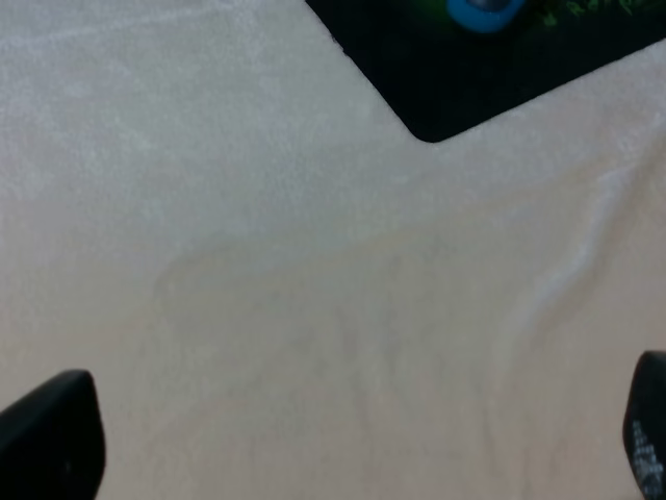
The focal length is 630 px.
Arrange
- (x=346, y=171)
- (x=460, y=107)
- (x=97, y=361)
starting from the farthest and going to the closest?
(x=460, y=107) → (x=346, y=171) → (x=97, y=361)

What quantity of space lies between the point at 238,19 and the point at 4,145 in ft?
0.655

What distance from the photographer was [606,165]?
1.446ft

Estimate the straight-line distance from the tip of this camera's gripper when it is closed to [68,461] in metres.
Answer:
0.054

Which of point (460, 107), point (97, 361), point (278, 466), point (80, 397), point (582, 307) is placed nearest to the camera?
point (80, 397)

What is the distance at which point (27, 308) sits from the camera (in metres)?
0.375

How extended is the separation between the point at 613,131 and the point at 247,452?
334 millimetres

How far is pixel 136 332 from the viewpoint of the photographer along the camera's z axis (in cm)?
36.9

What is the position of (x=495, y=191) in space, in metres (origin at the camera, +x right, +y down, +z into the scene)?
(0.106, -0.042, 0.427)

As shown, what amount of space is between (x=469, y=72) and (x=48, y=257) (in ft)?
1.062

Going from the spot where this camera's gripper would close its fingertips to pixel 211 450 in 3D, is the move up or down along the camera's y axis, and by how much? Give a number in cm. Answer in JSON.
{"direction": "down", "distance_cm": 7.4}

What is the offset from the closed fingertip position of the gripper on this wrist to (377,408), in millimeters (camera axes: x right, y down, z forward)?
(18, 55, 226)

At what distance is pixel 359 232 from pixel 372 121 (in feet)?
0.314

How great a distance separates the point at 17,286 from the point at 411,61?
317mm

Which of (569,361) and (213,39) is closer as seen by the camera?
(569,361)

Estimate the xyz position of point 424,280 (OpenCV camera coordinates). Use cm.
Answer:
(5.3, 1.7, 39.1)

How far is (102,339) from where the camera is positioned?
36.6 cm

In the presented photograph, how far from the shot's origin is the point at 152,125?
0.449 meters

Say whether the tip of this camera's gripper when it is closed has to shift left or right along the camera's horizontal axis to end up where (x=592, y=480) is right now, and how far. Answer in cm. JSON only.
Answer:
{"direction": "right", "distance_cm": 4.0}

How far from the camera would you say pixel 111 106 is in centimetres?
45.7

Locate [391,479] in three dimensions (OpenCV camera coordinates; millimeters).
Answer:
(28, 118, 332)

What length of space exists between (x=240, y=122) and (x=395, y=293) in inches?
6.74

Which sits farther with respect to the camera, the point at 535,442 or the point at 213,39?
the point at 213,39

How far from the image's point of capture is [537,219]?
41.6 centimetres

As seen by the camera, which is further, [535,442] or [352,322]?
[352,322]

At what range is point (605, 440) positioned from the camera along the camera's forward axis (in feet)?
0.345

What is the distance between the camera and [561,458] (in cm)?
33.8
